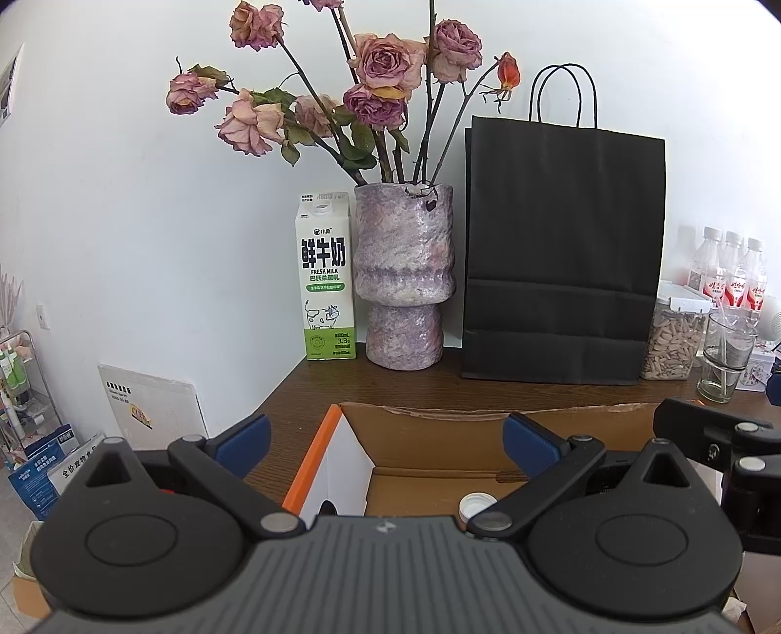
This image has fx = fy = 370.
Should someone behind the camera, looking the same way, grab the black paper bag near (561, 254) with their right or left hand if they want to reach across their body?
Left

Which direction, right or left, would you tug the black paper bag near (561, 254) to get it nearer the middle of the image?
Left

